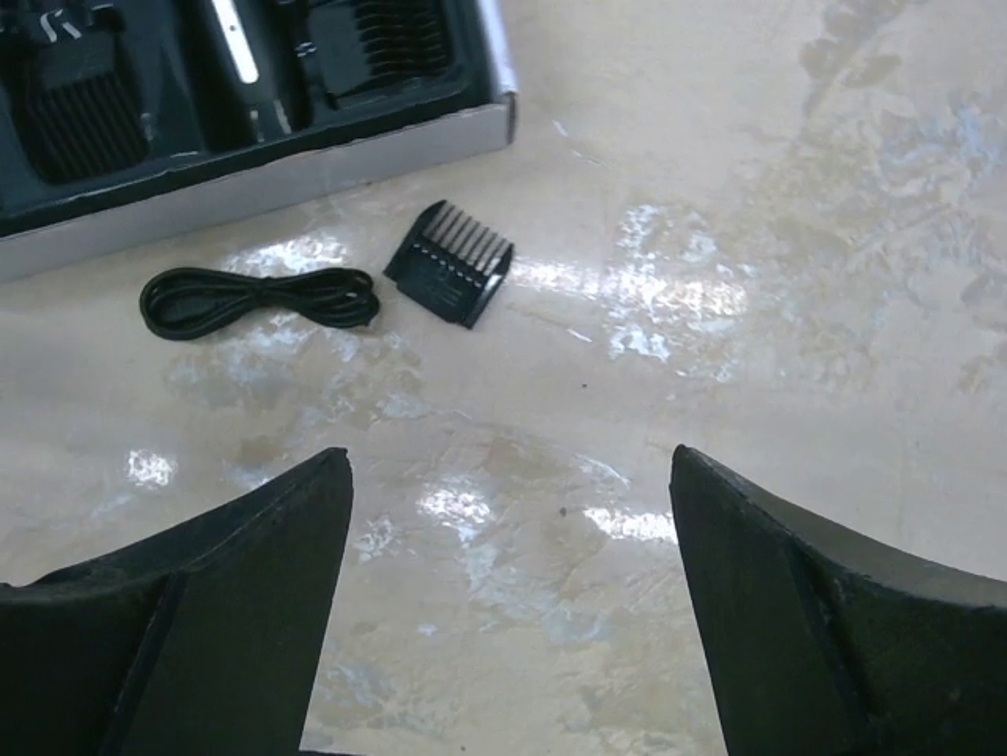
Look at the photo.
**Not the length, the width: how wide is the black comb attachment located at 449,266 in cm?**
4.9 cm.

